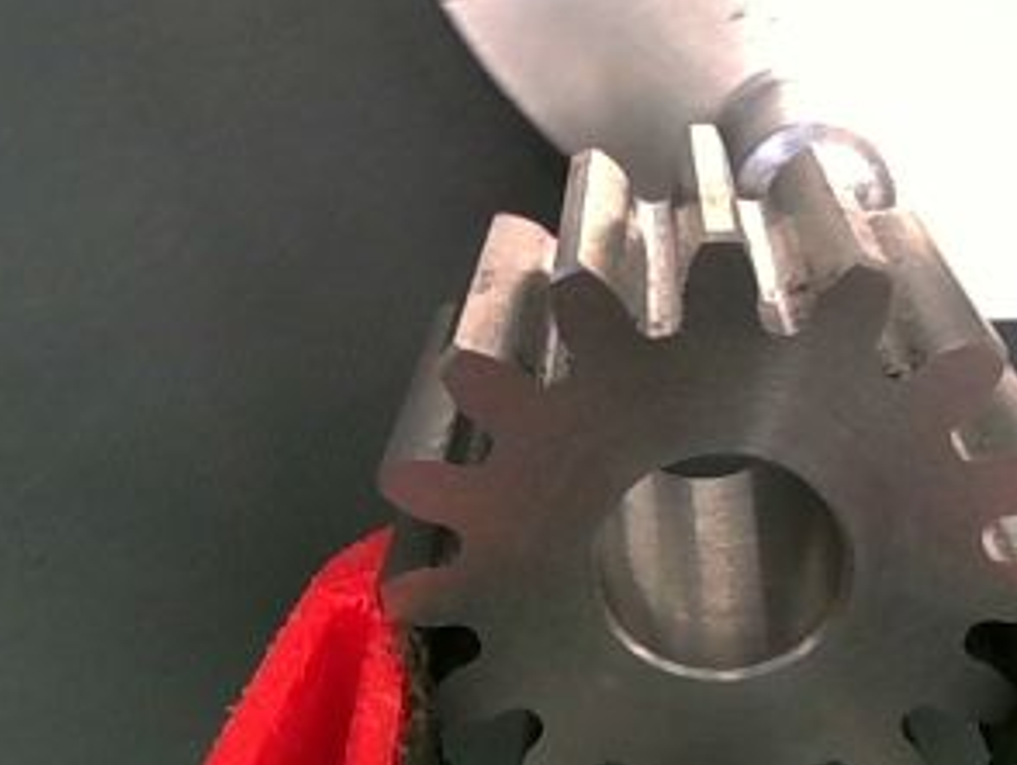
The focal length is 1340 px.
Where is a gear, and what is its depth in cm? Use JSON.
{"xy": [697, 365], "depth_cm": 7.5}
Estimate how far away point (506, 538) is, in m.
0.08
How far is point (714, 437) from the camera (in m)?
0.08
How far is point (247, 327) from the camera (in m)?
0.16
